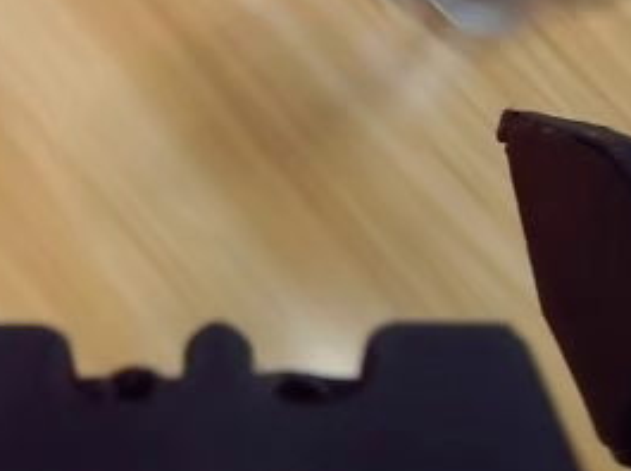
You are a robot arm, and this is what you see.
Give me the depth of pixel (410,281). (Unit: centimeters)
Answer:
37.2 cm
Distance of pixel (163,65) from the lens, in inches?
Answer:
14.4 in
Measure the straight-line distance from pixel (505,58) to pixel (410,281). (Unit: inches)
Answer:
5.0 in
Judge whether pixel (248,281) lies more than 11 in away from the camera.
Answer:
yes
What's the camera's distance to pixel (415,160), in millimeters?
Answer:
375 mm
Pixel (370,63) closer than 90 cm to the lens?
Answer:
yes
